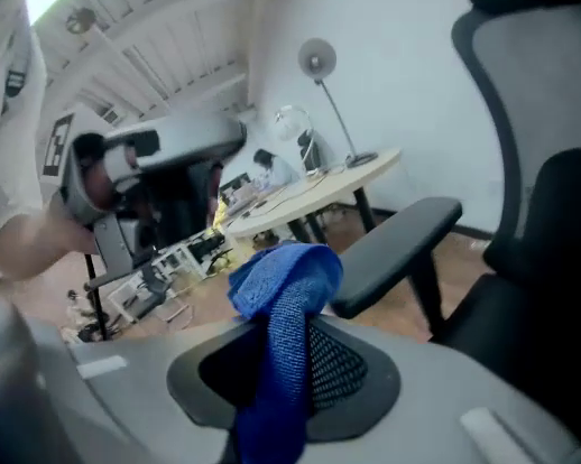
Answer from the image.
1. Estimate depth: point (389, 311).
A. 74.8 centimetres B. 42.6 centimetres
A
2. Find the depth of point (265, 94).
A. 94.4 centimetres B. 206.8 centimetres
B
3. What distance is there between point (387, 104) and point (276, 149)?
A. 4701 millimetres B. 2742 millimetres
B
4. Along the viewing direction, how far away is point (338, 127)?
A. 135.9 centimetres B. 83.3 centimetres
A
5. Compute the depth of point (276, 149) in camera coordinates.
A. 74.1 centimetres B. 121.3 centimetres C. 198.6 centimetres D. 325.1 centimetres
D
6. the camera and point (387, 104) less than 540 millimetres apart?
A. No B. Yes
A
